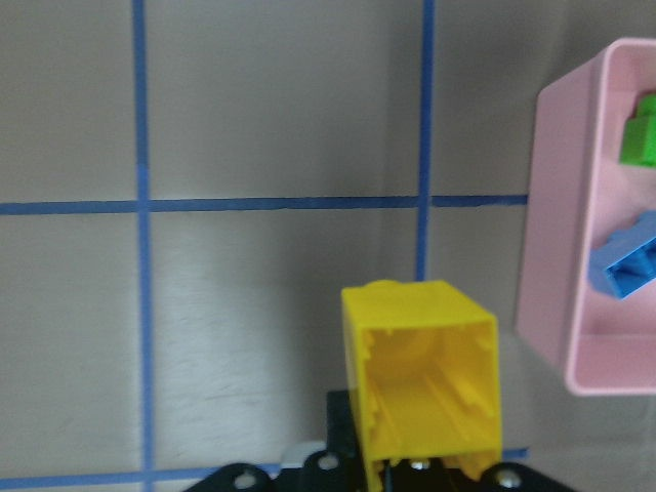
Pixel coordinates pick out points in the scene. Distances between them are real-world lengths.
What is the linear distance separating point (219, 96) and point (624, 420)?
1.573 ft

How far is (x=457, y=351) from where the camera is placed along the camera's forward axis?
0.132 m

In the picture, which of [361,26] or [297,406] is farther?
[297,406]

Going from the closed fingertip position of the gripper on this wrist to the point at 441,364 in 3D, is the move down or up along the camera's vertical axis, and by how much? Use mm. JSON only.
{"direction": "up", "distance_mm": 24}

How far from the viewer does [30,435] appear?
1.300 feet

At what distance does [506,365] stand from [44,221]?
416mm

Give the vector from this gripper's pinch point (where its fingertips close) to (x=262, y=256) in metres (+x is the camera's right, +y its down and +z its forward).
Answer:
(-0.070, -0.050, 0.242)

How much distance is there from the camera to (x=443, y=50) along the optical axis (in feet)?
1.309

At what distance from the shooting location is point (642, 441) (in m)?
0.464

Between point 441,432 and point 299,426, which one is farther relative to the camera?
point 299,426

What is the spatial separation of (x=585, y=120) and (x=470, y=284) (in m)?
0.162

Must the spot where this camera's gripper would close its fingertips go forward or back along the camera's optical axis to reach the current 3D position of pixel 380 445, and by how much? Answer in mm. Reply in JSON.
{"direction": "back", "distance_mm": 39}

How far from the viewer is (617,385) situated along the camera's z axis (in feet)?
1.237

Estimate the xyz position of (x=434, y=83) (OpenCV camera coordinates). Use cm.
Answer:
(8.7, -13.9, 40.1)

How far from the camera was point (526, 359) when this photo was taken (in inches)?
17.29

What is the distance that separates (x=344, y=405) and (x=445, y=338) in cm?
3.8

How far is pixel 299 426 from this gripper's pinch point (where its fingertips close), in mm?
284

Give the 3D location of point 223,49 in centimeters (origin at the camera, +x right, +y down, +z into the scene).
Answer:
(-8.5, -15.9, 38.1)

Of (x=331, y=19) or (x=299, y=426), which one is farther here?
(x=299, y=426)

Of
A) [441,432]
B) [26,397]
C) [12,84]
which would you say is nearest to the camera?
[441,432]

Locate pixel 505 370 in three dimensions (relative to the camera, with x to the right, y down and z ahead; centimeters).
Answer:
(16.2, 11.3, 43.9)

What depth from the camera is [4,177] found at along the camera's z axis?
0.373 metres

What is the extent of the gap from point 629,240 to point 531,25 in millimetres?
200

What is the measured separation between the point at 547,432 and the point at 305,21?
429mm

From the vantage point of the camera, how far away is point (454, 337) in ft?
0.434

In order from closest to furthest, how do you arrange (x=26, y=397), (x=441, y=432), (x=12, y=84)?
(x=441, y=432)
(x=12, y=84)
(x=26, y=397)

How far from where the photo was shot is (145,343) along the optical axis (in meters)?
0.399
